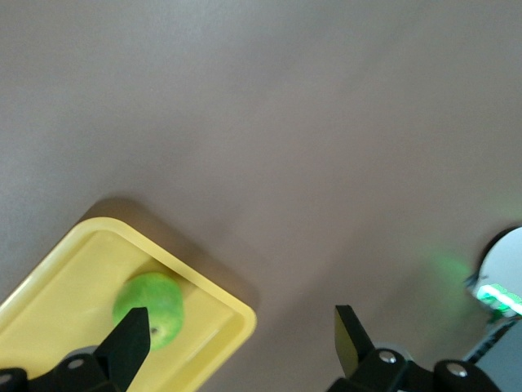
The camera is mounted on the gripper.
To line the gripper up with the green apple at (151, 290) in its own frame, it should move 109mm left and 62mm down.
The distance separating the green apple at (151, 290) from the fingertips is 213mm.
